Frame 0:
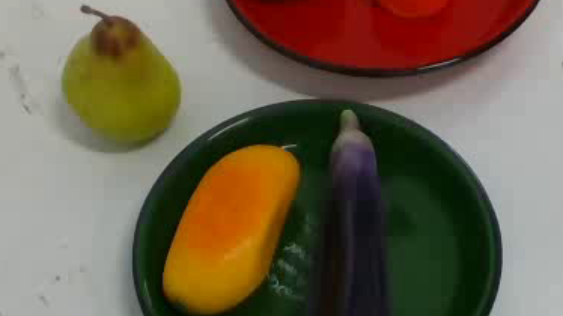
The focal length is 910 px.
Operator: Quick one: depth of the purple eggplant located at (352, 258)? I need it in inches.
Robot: ~20.7 in
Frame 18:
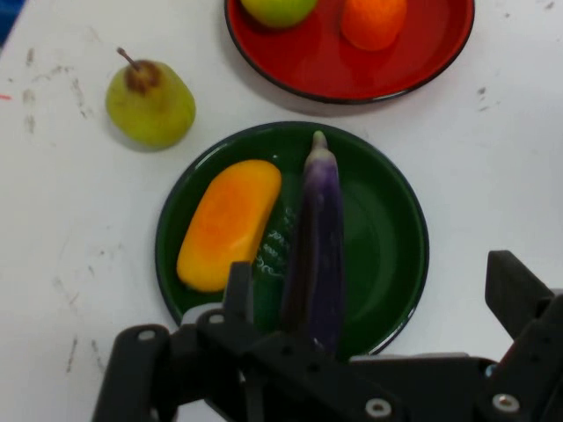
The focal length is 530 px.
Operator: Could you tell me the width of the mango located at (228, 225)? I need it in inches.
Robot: ~2.2 in
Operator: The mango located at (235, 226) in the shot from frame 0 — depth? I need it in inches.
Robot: ~21.1 in
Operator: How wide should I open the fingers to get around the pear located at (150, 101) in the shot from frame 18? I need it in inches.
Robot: ~3.0 in
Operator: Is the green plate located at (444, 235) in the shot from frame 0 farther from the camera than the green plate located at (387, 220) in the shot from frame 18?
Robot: Yes
